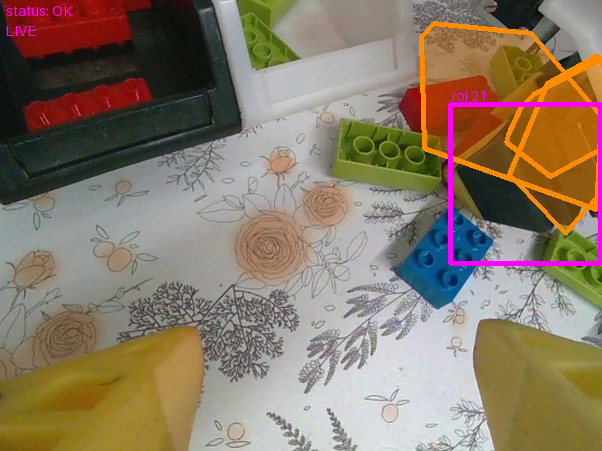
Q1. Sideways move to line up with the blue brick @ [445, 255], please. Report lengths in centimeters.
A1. 6.0 cm to the right

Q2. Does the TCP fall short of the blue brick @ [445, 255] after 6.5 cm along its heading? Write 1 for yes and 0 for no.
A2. 1

